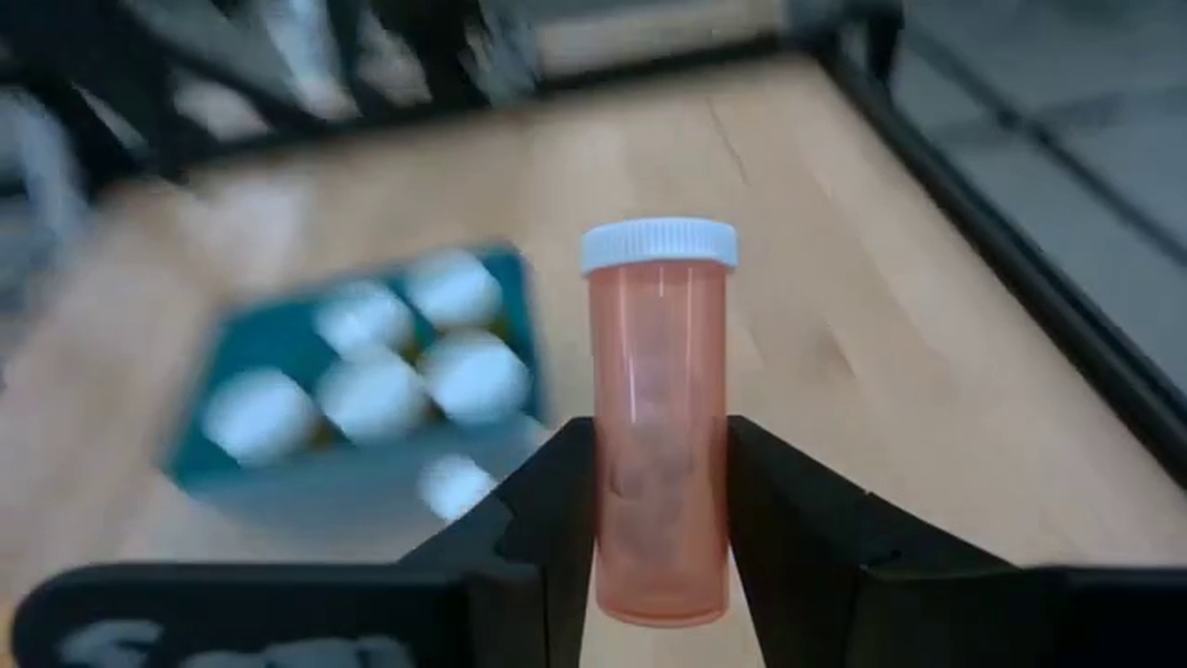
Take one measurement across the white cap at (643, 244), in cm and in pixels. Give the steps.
True span ≈ 2.5 cm
Edges: (583, 248), (736, 240)
Span in the image = √((736 − 583)² + (248 − 240)²) = 153 px
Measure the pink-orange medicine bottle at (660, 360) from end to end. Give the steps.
True span ≈ 6.3 cm
Edges: (660, 218), (660, 626)
Span in the image = 626 − 218 = 408 px
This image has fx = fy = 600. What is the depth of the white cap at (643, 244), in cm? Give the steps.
Distance from the camera = focal length × true span ÷ span in the image = 600 × 2.5 ÷ 153 = 9.8 cm
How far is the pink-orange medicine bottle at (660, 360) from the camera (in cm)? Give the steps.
Distance from the camera = focal length × true span ÷ span in the image = 600 × 6.3 ÷ 408 = 9.3 cm
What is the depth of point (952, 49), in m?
2.248
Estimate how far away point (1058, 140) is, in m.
1.818
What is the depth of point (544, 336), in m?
0.387
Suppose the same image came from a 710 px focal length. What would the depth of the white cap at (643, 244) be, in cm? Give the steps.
Distance from the camera = focal length × true span ÷ span in the image = 710 × 2.5 ÷ 153 = 11.6 cm
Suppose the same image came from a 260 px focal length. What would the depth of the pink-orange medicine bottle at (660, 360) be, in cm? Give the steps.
Distance from the camera = focal length × true span ÷ span in the image = 260 × 6.3 ÷ 408 = 4.0 cm
